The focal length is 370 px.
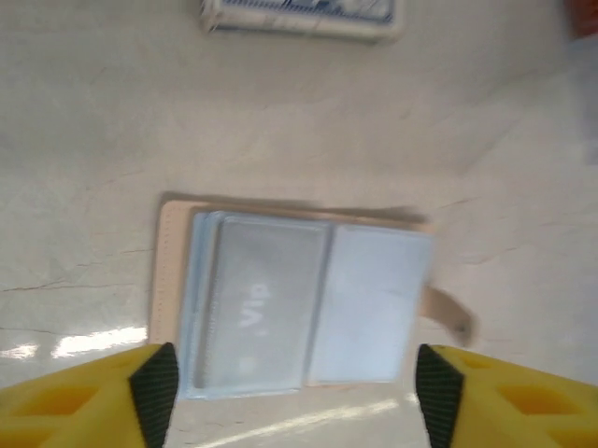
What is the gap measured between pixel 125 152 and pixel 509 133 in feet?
0.765

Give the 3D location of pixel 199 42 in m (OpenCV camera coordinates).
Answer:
(-0.039, -0.077, 0.153)

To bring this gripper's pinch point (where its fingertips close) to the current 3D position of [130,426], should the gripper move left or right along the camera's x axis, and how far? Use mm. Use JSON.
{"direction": "left", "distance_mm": 33}

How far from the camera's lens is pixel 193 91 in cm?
15.6

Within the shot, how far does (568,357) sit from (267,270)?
13.32 inches

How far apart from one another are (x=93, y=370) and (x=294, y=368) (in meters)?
0.143

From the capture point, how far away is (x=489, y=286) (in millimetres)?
270

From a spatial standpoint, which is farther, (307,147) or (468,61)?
(468,61)

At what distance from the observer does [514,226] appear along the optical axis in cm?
26.6

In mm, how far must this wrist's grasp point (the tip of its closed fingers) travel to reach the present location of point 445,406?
35

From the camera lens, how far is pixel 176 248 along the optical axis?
168 mm

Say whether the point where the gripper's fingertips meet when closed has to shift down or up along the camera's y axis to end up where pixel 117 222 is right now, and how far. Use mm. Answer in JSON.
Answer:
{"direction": "up", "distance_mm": 36}

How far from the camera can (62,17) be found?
13.2 centimetres

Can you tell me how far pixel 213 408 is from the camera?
0.198 m

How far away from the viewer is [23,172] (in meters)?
0.139

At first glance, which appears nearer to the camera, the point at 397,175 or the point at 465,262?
the point at 397,175

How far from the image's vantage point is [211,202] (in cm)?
17.1

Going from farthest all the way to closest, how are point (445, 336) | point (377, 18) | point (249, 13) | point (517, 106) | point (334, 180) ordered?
point (445, 336)
point (517, 106)
point (334, 180)
point (377, 18)
point (249, 13)

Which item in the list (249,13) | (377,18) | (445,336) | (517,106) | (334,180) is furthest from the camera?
(445,336)

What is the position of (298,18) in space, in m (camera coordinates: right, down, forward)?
(0.002, -0.084, 0.148)

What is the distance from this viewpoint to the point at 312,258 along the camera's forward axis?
0.619 feet

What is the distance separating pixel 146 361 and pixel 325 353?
145mm

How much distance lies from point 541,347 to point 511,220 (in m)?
0.141

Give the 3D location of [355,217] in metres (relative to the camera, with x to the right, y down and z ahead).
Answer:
(0.035, -0.004, 0.205)

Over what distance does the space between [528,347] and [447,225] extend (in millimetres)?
166

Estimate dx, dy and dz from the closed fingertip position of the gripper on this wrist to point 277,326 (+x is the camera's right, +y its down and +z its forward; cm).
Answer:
(-0.9, 1.7, 9.7)

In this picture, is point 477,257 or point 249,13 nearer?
point 249,13
